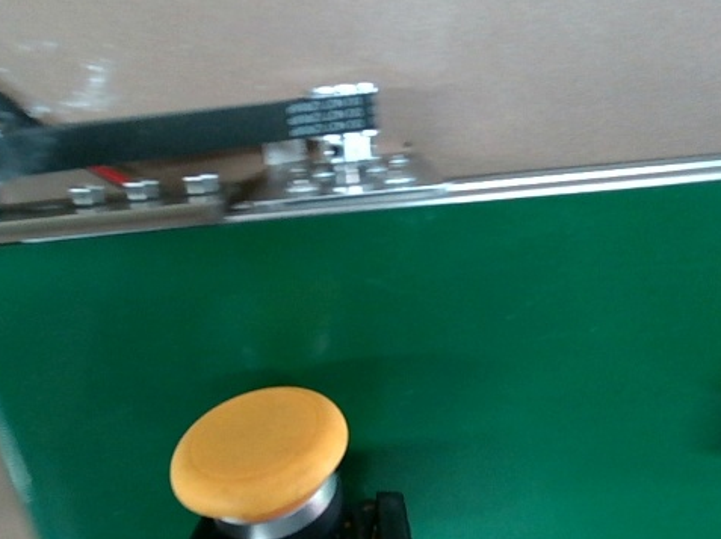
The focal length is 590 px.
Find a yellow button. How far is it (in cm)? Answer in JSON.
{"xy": [254, 458], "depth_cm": 12.3}
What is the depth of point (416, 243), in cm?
14.2
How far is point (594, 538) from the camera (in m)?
0.177
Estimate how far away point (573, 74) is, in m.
0.194
